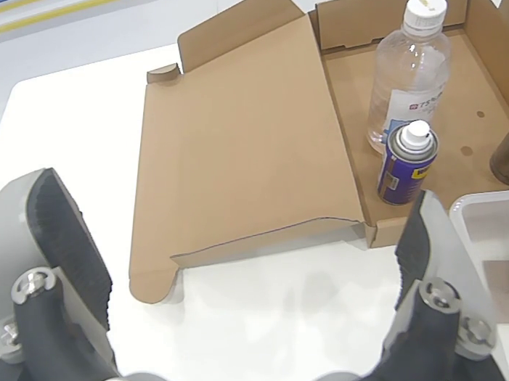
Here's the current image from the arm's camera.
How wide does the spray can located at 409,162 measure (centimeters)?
Around 4.0 centimetres
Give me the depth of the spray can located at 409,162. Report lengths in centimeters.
Around 30.7 centimetres
